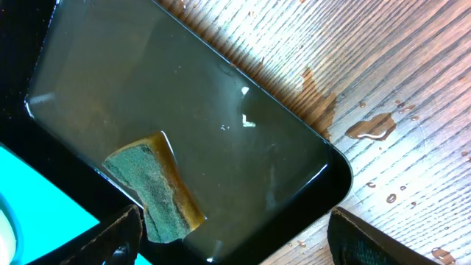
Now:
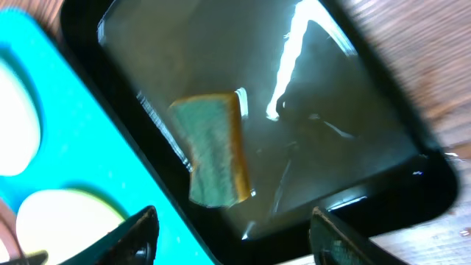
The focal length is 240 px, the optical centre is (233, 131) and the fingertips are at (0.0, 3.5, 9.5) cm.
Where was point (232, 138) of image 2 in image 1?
[167, 174]
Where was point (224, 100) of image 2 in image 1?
[147, 143]
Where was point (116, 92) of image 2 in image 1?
[54, 158]
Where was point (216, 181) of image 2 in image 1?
[164, 217]
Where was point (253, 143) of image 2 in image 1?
[189, 172]
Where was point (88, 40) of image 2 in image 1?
[15, 117]
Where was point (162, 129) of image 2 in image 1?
[110, 182]
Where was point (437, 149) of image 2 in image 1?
[329, 145]
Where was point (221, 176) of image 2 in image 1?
[167, 212]
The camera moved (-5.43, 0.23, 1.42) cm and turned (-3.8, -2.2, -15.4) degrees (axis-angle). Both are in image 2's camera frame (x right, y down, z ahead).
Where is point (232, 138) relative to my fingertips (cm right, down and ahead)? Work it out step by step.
In image 1: (167, 174)
Lens distortion: small
With the camera's turn undone = (167, 174) rotated by (3.8, 2.2, 15.4) degrees = (170, 140)
Disparity in x = 170 - 232 = -62 px
Pixels from centre = 170 - 233 = -63 px
Depth = (focal length · move right - pixels from centre · move ahead) / disparity = (240 · (-5.43) - (-63) · 1.42) / (-62) = (-1303.2 - (-89.46)) / (-62) = -1213.74 / (-62) = 19.6 cm
Right of the camera = (x - centre x) · depth / focal length = (232 - 233) · 19.6 / 240 = -0.1 cm
Down from the camera = (y - centre y) · depth / focal length = (138 - 131) · 19.6 / 240 = 0.6 cm
Offset = (right, down, depth) - fingertips = (-0.1, 0.6, 19.6) - (0.0, 3.5, 9.5) = (-0.1, -2.9, 10.1) cm
Between the fingers? no
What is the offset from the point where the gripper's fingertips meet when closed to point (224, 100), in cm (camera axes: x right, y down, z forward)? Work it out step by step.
In image 1: (147, 143)
Lens distortion: small
With the camera's turn undone = (147, 143) rotated by (3.8, 2.2, 15.4) degrees = (159, 105)
Disparity in x = 159 - 224 = -65 px
Pixels from centre = 159 - 233 = -74 px
Depth = (focal length · move right - pixels from centre · move ahead) / disparity = (240 · (-5.43) - (-74) · 1.42) / (-65) = (-1303.2 - (-105.08)) / (-65) = -1198.12 / (-65) = 18.4 cm
Right of the camera = (x - centre x) · depth / focal length = (224 - 233) · 18.4 / 240 = -0.7 cm
Down from the camera = (y - centre y) · depth / focal length = (100 - 131) · 18.4 / 240 = -2.4 cm
Offset = (right, down, depth) - fingertips = (-0.7, -2.4, 18.4) - (0.0, 3.5, 9.5) = (-0.7, -5.9, 8.9) cm
Between the fingers? no
